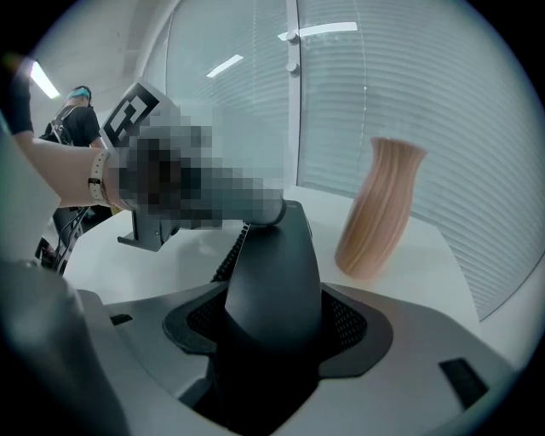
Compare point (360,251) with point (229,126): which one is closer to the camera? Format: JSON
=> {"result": "point (360,251)"}
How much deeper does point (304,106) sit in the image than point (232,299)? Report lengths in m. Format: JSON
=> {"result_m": 0.197}
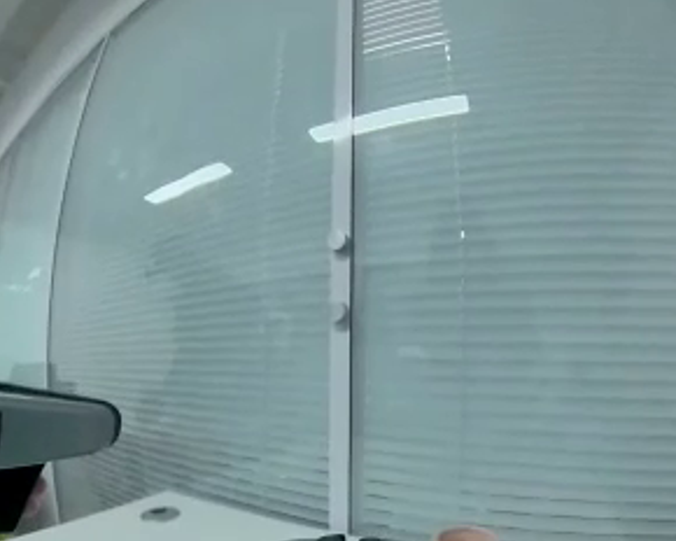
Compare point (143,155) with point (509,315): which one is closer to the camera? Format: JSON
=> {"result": "point (509,315)"}
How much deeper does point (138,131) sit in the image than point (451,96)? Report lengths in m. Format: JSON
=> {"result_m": 0.355}
